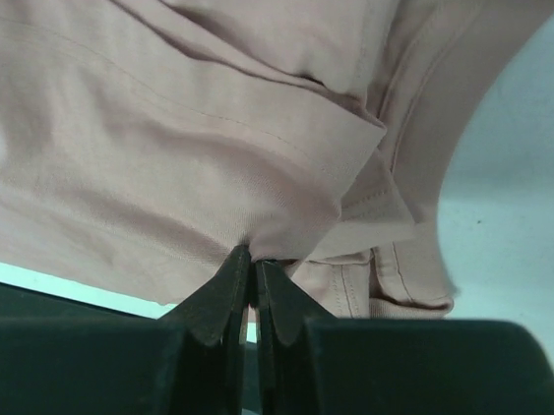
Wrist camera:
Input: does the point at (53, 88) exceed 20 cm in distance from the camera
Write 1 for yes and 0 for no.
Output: 0
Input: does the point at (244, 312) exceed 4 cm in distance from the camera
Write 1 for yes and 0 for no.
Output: 1
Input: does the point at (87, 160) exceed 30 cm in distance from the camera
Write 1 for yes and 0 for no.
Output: 0
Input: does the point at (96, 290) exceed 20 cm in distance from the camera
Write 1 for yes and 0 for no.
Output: 1
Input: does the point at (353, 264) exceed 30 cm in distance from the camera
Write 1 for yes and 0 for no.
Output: 0
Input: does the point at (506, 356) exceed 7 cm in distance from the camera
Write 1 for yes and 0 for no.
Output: 0
